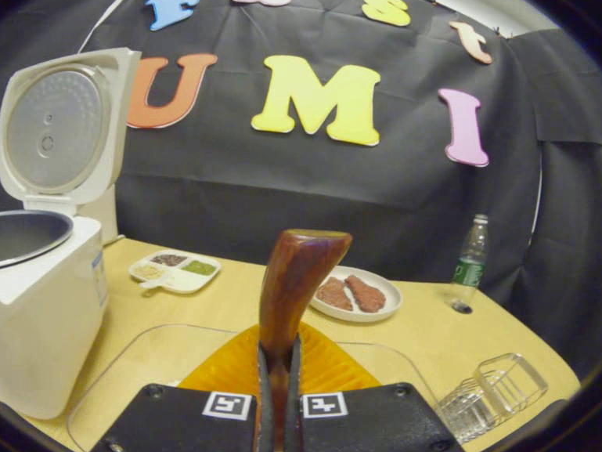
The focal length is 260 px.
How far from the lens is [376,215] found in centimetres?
68.2

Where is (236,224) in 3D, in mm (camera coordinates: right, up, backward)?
(-172, 5, -661)

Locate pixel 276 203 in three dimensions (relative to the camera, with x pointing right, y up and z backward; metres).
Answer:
(-0.064, 0.068, -0.661)

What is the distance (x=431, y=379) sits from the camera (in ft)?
0.784

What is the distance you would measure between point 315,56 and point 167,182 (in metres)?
0.617

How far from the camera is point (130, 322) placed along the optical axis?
26.6 centimetres

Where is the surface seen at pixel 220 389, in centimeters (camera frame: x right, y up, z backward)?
(-2.9, -7.2, -7.4)

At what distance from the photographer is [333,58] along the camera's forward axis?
60.3 cm

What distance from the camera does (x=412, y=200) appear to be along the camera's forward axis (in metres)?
0.678

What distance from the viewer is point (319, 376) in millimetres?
87

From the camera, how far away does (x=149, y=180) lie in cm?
60.8

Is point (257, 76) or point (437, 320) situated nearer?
point (437, 320)

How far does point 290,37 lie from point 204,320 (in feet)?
2.878

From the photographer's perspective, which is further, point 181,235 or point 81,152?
point 181,235

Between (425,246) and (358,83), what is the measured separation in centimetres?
58.9

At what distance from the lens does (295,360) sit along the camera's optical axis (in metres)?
0.098

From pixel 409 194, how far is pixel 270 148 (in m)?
0.418

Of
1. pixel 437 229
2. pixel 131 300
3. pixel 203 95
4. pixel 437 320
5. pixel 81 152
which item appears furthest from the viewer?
pixel 437 229

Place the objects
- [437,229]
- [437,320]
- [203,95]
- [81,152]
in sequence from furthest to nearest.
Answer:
[437,229]
[203,95]
[437,320]
[81,152]

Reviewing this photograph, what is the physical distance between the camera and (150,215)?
626 mm

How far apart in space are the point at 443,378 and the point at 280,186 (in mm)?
601

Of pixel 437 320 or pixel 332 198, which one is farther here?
pixel 332 198

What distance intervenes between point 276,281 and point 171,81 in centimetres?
79.1
